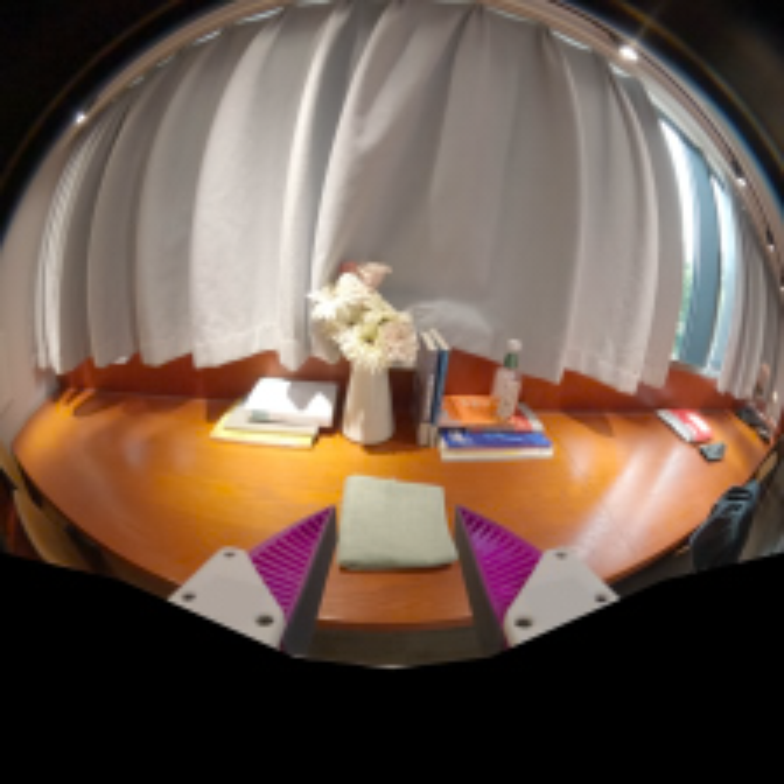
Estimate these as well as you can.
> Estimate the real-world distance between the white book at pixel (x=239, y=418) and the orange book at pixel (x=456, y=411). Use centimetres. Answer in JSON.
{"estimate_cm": 56.3}
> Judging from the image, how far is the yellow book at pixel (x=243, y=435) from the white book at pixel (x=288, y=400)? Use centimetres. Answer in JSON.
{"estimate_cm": 14.6}
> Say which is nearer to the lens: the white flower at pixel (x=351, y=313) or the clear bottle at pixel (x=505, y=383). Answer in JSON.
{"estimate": "white flower"}
